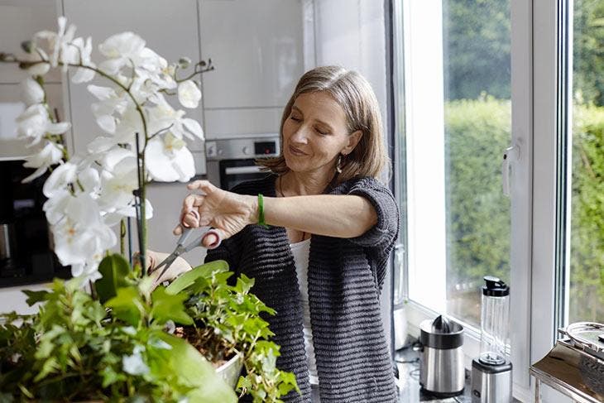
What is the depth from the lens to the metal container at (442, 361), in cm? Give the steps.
Edge pixels: (442, 315), (442, 397)
Actual size parallel to the image plane: about 21.2 cm
Size in the image = 397 - 315 = 82 px
Focal length: about 580 px
Distance = focal length * actual size / size in the image = 580 * 21.2 / 82 = 150.0 cm
